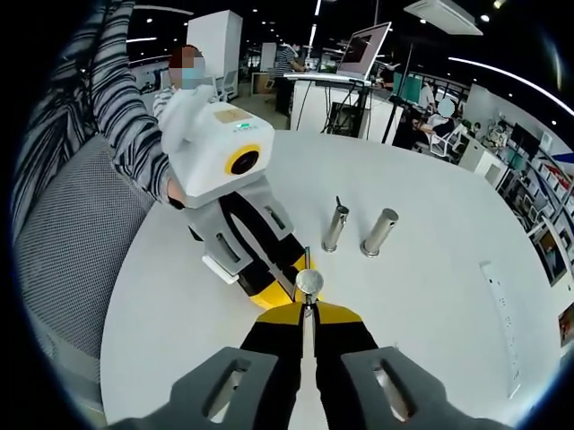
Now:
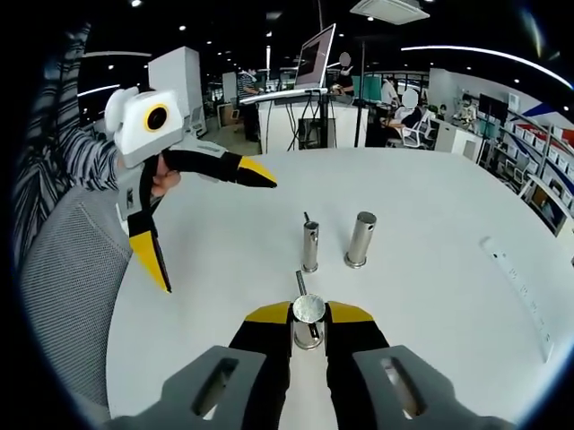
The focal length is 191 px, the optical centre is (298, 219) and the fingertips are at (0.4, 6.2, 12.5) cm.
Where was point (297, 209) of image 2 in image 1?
[325, 190]
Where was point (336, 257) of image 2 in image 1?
[353, 243]
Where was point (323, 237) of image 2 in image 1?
[347, 222]
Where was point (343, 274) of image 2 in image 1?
[357, 260]
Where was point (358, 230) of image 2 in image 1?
[380, 223]
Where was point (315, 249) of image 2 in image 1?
[339, 231]
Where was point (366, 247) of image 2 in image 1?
[382, 240]
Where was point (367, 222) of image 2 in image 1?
[390, 218]
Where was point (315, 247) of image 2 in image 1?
[339, 229]
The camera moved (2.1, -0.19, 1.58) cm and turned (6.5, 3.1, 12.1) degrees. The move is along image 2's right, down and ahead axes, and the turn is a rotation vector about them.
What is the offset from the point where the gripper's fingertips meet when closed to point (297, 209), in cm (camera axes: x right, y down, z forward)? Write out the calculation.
In image 1: (325, 190)
Lens distortion: small
Corrected for the turn = (325, 190) rotated by (-6.5, -3.1, -12.1) degrees = (310, 208)
Shift in x = 310 - 297 = 13 px
Pixels from centre = 310 - 298 = 12 px
Depth = (focal length * move right - pixels from centre * move ahead) / shift = (191 * 2.1 - 12 * 1.58) / 13 = (401.1 - 18.96) / 13 = 382.14 / 13 = 29.4 cm
Right of the camera = (x - centre x) * depth / focal length = (297 - 298) * 29.4 / 191 = -0.2 cm
Down from the camera = (y - centre y) * depth / focal length = (209 - 219) * 29.4 / 191 = -1.5 cm
From the fingertips = (right, down, depth) - fingertips = (-0.2, -1.5, 29.4) - (0.4, 6.2, 12.5) = (-0.6, -7.7, 16.9) cm
If I closed now, would that point be between the fingertips? no
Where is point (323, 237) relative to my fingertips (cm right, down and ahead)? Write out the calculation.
In image 1: (347, 222)
Lens distortion: too large to triangulate
Depth by eye: about 24.6 cm
Right of the camera = (x - centre x) * depth / focal length = (323 - 298) * 24.6 / 191 = 3.2 cm
Down from the camera = (y - centre y) * depth / focal length = (237 - 219) * 24.6 / 191 = 2.3 cm
From the fingertips = (right, down, depth) - fingertips = (3.2, 2.3, 24.6) - (0.4, 6.2, 12.5) = (2.8, -3.9, 12.1) cm
If I closed now, would that point be between the fingertips? no
